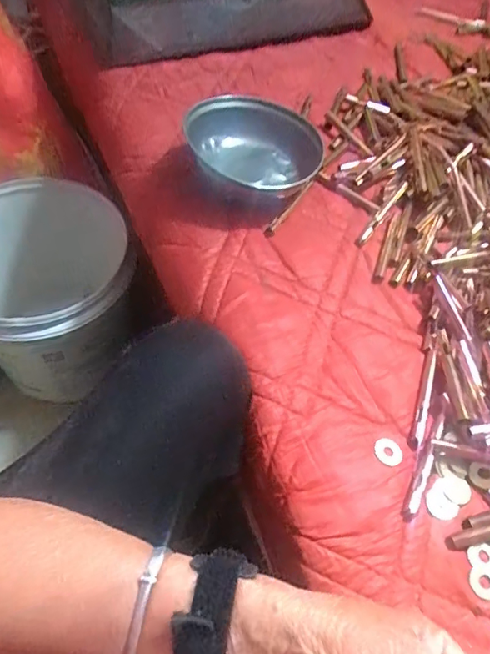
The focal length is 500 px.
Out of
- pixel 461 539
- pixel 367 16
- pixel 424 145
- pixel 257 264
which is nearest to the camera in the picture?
pixel 461 539

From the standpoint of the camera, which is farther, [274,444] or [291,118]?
[291,118]

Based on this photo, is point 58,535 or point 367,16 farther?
point 367,16

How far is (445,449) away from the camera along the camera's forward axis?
0.377m

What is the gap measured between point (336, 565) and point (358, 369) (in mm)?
154

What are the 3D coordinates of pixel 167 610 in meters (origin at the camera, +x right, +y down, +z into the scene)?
(-0.039, 0.142, 0.250)

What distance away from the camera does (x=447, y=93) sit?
0.639 metres

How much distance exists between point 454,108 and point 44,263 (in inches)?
29.04

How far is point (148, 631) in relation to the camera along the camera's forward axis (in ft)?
0.822

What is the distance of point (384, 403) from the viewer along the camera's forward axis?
405 mm

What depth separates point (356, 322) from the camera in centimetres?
45.0

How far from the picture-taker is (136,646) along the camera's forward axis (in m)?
0.254

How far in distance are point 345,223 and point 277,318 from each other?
0.141 metres

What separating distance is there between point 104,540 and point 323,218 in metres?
0.362

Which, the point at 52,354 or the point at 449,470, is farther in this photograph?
the point at 52,354

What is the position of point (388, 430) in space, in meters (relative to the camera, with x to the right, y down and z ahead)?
(0.114, 0.082, 0.394)

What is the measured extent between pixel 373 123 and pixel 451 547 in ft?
1.487

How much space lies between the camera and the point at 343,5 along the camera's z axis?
65.9cm

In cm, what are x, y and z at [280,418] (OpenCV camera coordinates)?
(2.8, 7.1, 38.8)

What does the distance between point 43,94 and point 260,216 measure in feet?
1.364

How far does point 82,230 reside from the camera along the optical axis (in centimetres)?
93.5

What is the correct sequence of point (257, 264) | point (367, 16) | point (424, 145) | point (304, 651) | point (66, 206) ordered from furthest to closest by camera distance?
point (66, 206), point (367, 16), point (424, 145), point (257, 264), point (304, 651)

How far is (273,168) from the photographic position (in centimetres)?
53.2
